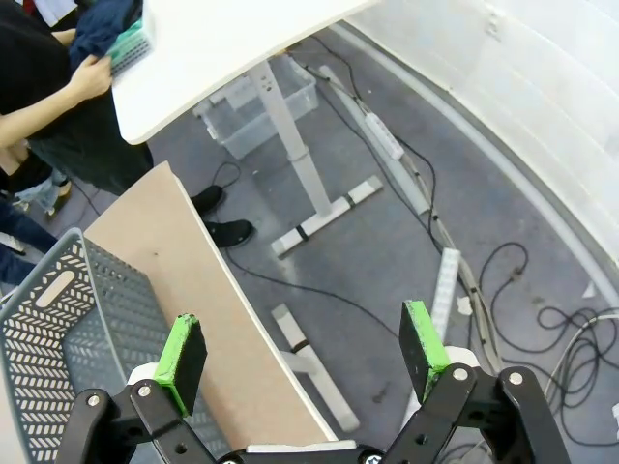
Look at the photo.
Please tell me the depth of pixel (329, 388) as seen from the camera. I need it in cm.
115.5 centimetres.
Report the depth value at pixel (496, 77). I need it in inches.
41.0 inches.
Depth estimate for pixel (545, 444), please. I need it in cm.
6.0 centimetres.
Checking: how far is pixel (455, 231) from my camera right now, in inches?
49.2 inches.
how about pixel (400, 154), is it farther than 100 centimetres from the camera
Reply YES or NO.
YES.
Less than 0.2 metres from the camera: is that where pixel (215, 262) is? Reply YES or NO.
NO.
